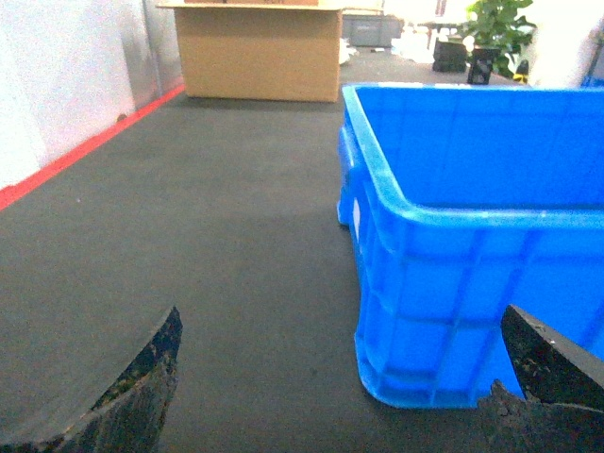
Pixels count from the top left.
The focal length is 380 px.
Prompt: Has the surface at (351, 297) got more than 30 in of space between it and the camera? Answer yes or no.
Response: no

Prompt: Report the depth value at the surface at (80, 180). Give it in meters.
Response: 0.632 m

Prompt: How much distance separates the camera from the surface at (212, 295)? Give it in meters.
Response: 0.389 m

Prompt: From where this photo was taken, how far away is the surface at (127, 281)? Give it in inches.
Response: 16.1 in

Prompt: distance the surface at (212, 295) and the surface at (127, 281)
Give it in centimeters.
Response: 9.9 cm

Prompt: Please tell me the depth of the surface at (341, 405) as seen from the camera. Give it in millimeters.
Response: 289 mm

